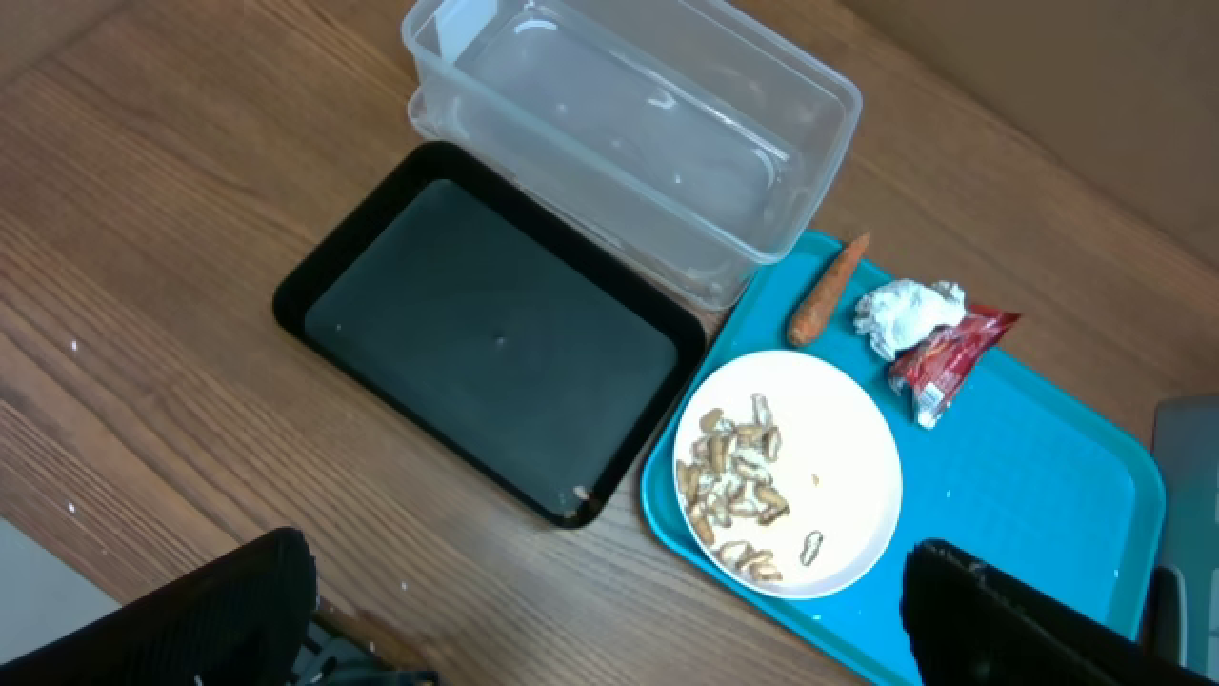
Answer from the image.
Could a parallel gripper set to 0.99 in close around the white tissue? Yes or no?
no
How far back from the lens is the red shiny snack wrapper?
Close to 20.3 in.
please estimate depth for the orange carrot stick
19.9 in from the camera.
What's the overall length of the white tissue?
Roughly 3.5 in.
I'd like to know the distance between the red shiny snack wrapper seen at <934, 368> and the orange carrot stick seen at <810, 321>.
Estimated: 4.5 in.
